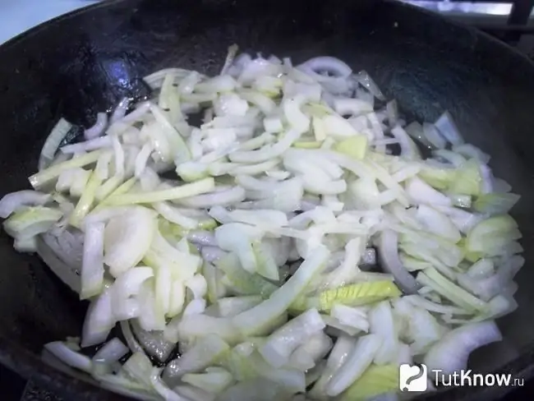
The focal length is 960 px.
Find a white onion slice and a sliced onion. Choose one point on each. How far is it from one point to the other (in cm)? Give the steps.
White onion slice: at (395, 262), depth: about 44.9 cm
Sliced onion: at (215, 198), depth: about 46.3 cm
Difference across the image: about 9.0 cm
Depth difference = 46.3 - 44.9 = 1.4 cm
Total distance = sqrt(difference across the image^2 + depth difference^2) = sqrt(9.0^2 + 1.4^2) = 9.1 cm
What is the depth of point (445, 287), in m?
0.438
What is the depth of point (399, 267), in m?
0.448
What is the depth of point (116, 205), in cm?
45.2
